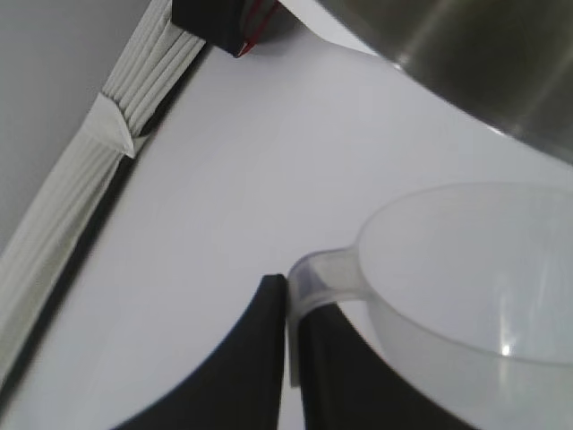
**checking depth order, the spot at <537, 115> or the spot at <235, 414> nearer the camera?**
The spot at <235, 414>

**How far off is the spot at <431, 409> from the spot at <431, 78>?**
Approximately 15 centimetres

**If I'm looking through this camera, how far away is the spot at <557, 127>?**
Approximately 17 centimetres

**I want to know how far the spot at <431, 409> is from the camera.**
Approximately 7 centimetres

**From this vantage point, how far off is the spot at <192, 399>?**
Approximately 7 centimetres

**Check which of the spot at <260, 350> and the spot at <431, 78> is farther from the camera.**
The spot at <431, 78>

